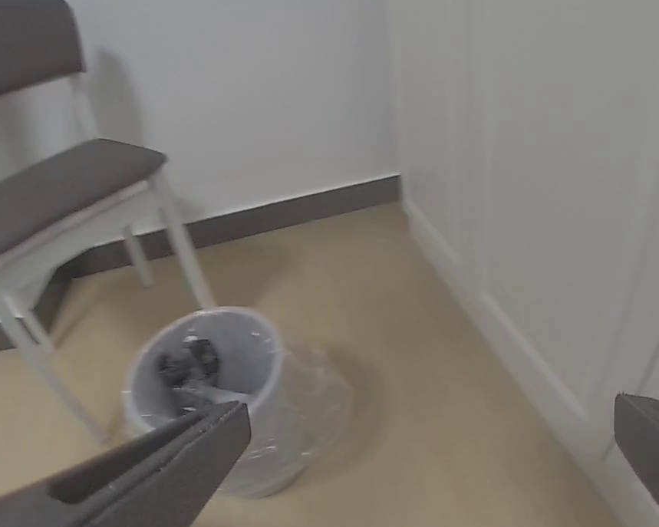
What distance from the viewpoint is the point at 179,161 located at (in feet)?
3.650

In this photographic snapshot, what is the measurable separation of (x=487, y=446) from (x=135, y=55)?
1.177 m

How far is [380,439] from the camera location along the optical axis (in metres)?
0.670

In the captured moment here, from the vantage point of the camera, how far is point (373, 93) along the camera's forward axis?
3.584 feet

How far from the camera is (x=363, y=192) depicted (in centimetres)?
126.9

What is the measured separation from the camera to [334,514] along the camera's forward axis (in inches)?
22.82

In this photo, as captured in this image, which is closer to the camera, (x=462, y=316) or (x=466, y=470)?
(x=466, y=470)

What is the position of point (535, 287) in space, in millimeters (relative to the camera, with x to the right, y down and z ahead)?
(283, 39, 507)

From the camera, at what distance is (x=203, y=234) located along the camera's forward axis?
4.078 ft

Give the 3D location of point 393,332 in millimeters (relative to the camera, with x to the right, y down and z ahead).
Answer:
(134, 151, 860)

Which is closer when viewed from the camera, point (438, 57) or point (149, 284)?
point (438, 57)

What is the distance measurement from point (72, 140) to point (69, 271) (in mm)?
421

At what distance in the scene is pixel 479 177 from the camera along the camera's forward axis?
0.587 metres

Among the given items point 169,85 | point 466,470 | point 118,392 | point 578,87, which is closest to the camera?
point 578,87

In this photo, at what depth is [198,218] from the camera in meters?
1.221

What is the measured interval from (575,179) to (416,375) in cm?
51.0

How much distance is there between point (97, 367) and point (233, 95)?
2.492 ft

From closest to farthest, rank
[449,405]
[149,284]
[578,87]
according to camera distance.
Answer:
[578,87] → [449,405] → [149,284]

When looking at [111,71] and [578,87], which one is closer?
[578,87]

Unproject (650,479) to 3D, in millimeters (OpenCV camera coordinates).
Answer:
(67, 52, 65)

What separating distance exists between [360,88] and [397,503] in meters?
1.007

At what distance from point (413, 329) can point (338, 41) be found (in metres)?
0.774

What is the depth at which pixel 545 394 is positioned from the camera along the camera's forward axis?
1.842ft
